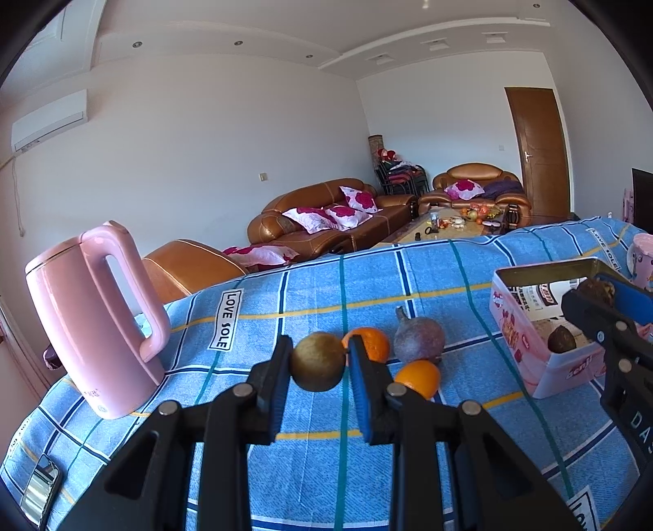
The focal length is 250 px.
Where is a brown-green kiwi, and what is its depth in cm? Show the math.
Position in the image: (318, 356)
Edges: (290, 361), (345, 361)
Span in pixels = 345 - 290 = 55 px
Physical span ≈ 2.3 cm
Distance = focal length · physical span / span in pixels = 250 · 2.3 / 55 = 10.5 cm
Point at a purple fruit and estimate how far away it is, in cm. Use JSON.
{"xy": [420, 336], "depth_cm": 19.0}
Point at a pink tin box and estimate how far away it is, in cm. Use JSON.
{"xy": [527, 293], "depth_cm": 22.7}
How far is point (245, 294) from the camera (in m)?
0.333
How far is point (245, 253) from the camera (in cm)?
141.3
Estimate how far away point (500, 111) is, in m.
2.357
